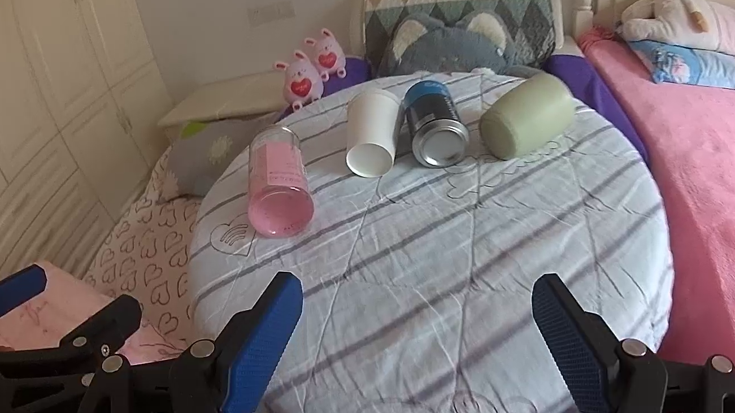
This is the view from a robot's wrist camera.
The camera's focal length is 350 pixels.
the white paper cup broader than 4 inches
Yes or no?
no
Work out how far the blue-black metal tumbler is from the camera's viewpoint. (in inches)
14.2 inches
Give me the width of the green mug, please. (in inches)
2.8 inches
Tell which is farther away: the round table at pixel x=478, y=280 or the green mug.
the green mug
How far from the camera would you say the white paper cup is in inches?
14.7 inches
